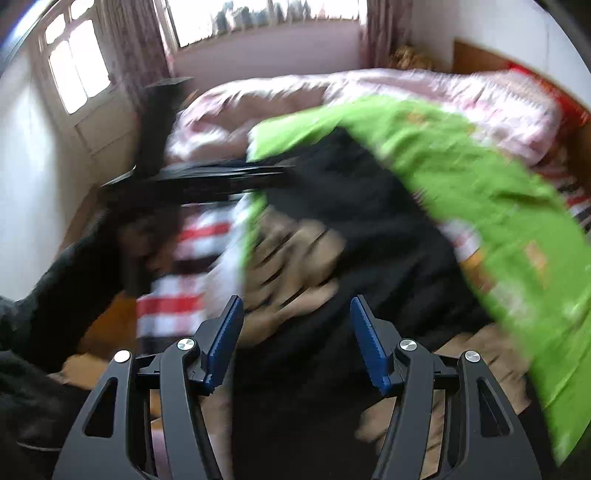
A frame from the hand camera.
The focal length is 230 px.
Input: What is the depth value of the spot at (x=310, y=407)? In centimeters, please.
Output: 12.2 cm.
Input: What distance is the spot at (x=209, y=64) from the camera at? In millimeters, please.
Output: 1330 mm.
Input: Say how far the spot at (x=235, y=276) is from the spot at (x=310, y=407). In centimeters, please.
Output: 11.8 cm.
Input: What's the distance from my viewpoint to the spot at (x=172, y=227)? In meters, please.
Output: 0.178 m.
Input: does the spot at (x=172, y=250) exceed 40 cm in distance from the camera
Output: No.
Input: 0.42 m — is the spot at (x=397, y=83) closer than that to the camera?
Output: No.
